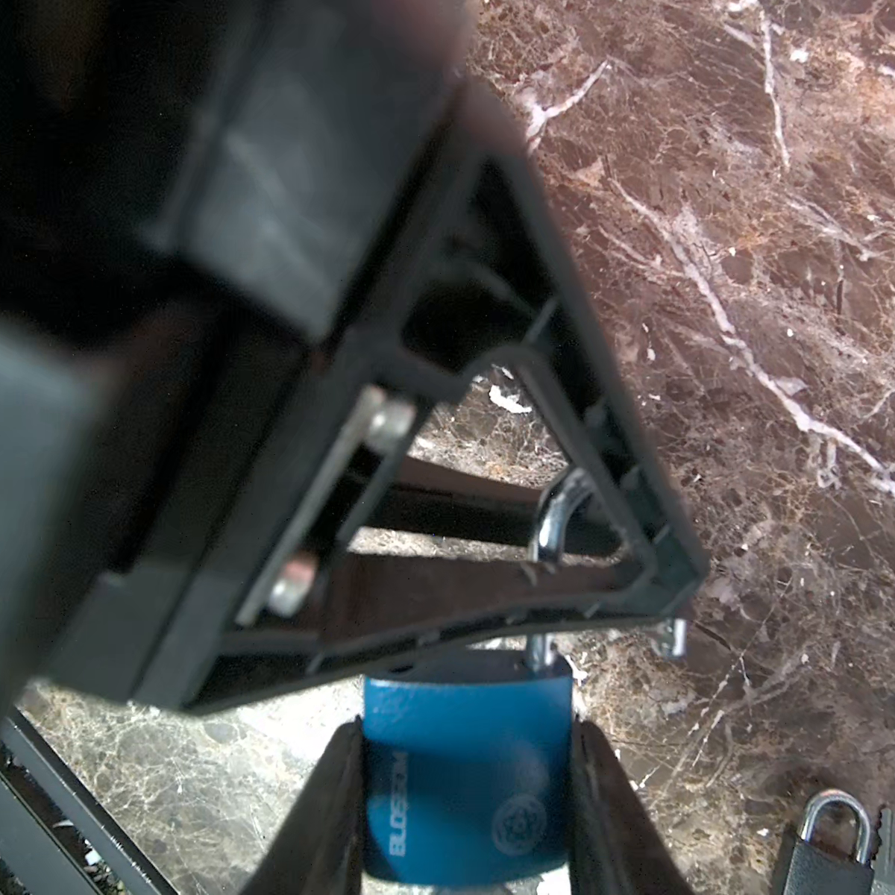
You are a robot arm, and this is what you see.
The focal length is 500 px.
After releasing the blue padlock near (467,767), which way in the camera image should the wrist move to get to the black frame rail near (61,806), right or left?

Left

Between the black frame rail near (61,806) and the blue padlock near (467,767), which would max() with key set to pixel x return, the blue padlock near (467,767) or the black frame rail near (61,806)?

The blue padlock

